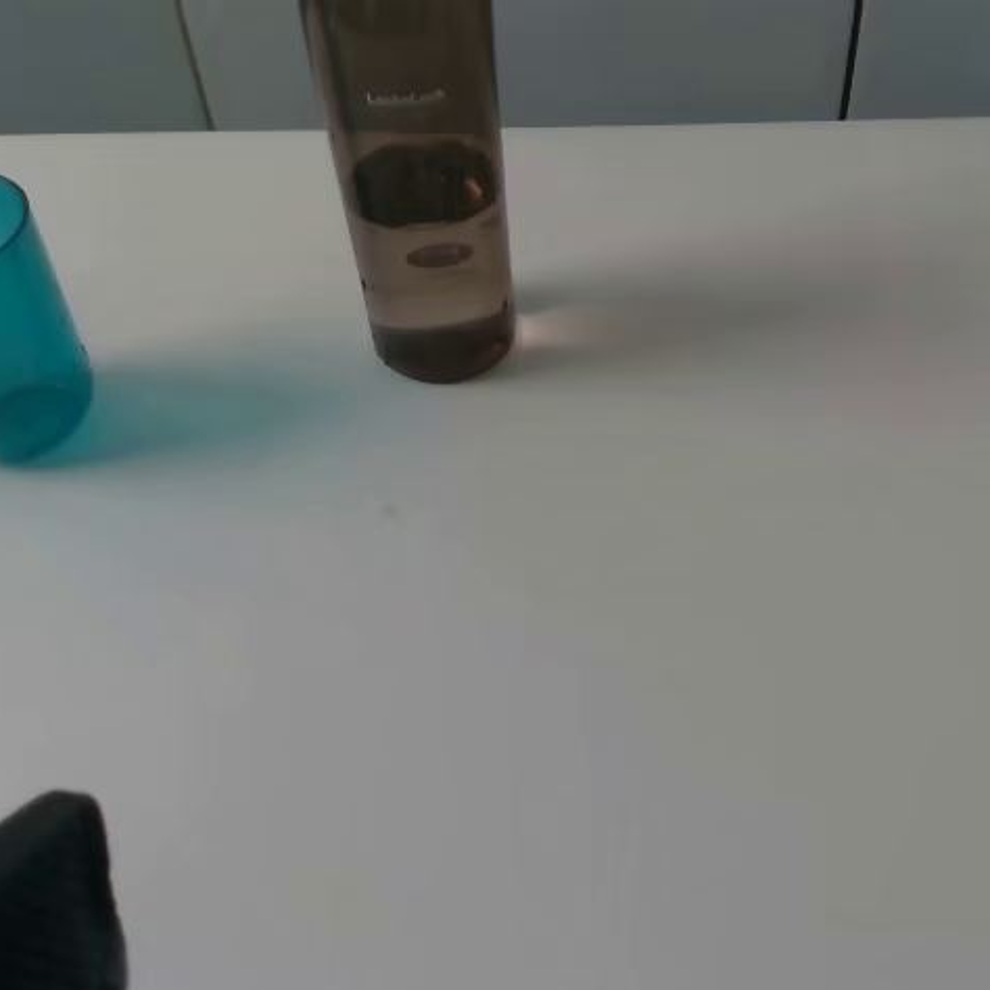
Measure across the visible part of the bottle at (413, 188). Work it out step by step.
Real span ≈ 6.0 cm
Edge pixels: (343, 194), (504, 182)
Apparent span = √((504 - 343)² + (194 - 182)²) = 161 px
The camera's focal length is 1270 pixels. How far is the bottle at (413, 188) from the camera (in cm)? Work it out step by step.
Distance from the camera = focal length × real span / apparent span = 1270 × 6.0 / 161 = 47.3 cm
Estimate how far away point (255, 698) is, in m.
0.42
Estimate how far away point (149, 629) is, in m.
0.44
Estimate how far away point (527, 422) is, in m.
0.51
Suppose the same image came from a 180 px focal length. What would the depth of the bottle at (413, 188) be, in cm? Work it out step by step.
Distance from the camera = focal length × real span / apparent span = 180 × 6.0 / 161 = 6.7 cm
